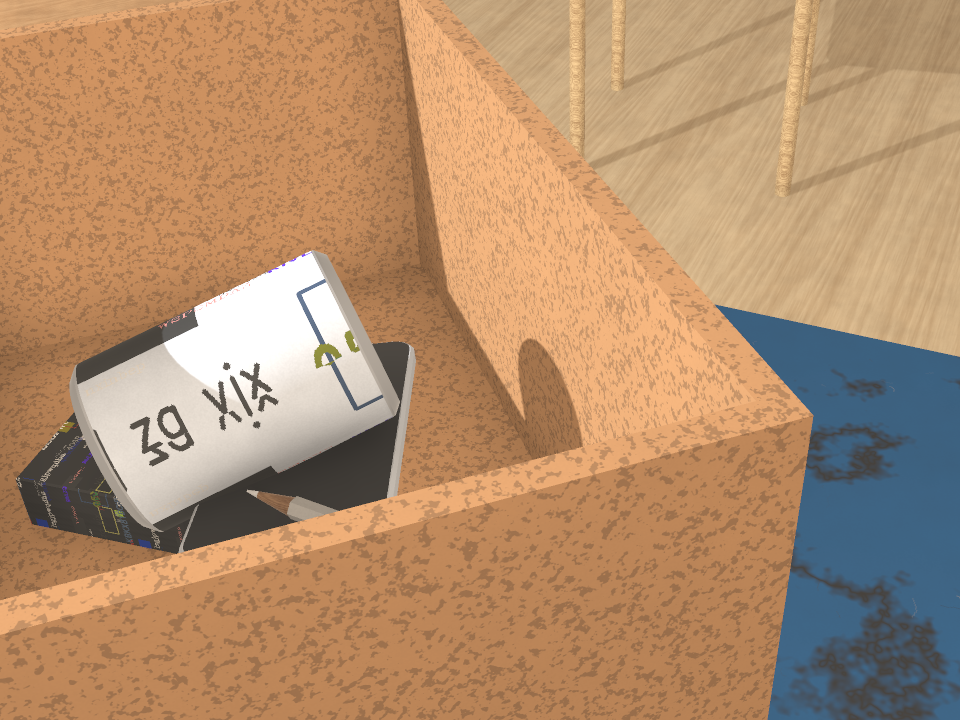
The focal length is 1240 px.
**Question:** Is the can at [231, 392] in excess of 100cm from the lens?
**Answer:** Nope

**Question:** In this picture, how far from the camera is the surface at [474, 685]?
**Answer:** Approx. 34.5cm

**Question:** How far from the can at [231, 392] is the surface at [600, 307]?
**Answer:** Approx. 13.9cm

**Question:** Tell me how far into the scene the surface at [139, 301] sits, measured from the camera.
**Answer:** Approx. 66.3cm

**Question:** How far are the surface at [139, 301] and the surface at [6, 369] from each other?
**Answer:** Approx. 7.6cm

**Question:** Is the surface at [600, 307] more in the foreground than the surface at [99, 510]?
**Answer:** Yep

**Question:** Check if the surface at [6, 369] is closer to camera than the surface at [938, 223].
**Answer:** Yep

**Question:** Depth of the surface at [327, 413] from the viewer?
**Answer:** Approx. 46.8cm

